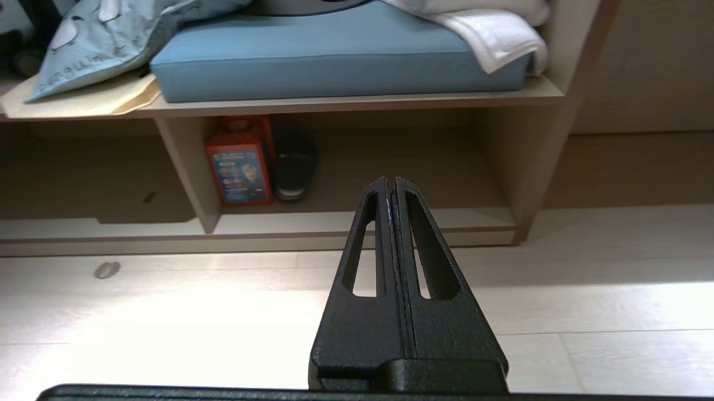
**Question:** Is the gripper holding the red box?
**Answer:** No, the gripper's fingers are closed with nothing between them.

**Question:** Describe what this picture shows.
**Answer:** A black gripper points toward a low wooden bench with open compartments, a blue cushion on top and a red box inside, standing on a pale floor.

**Question:** How far is the shoe shelf @ (334,221) from where the picture was taken?
**Answer:** ~0.949m.

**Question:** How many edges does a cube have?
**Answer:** Twelve edges

